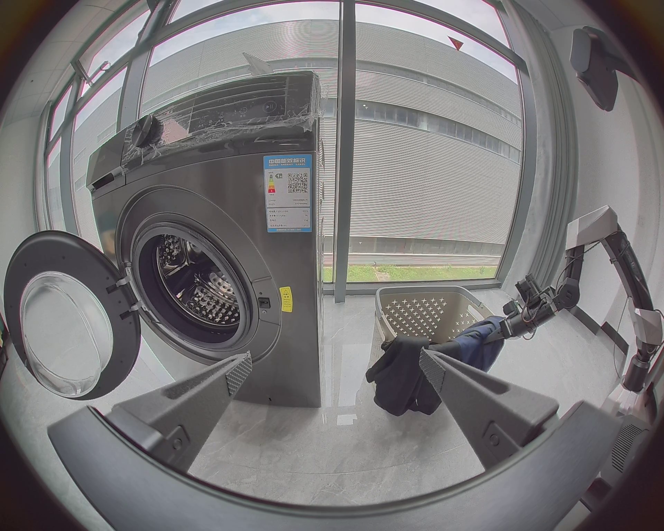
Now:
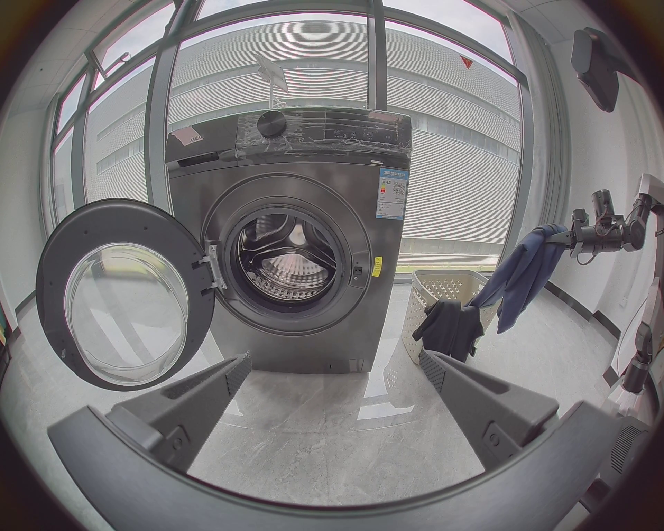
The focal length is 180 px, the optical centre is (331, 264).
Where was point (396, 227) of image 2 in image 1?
[304, 244]
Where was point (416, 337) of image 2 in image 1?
[369, 379]
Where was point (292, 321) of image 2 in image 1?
[213, 351]
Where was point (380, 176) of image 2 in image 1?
[265, 169]
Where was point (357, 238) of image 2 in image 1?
[252, 261]
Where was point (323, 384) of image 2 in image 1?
[266, 416]
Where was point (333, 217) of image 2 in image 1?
[217, 235]
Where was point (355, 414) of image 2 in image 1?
[294, 455]
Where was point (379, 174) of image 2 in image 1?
[262, 166]
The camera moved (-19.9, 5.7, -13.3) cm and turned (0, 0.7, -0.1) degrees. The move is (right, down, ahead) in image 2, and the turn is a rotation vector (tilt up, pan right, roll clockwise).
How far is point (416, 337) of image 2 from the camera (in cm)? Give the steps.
Same point in image 1: (369, 379)
Lens distortion: too large to triangulate
Depth ~ 56.3 cm
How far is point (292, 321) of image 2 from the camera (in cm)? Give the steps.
Same point in image 1: (213, 351)
Lens distortion: too large to triangulate
Depth ~ 51.8 cm
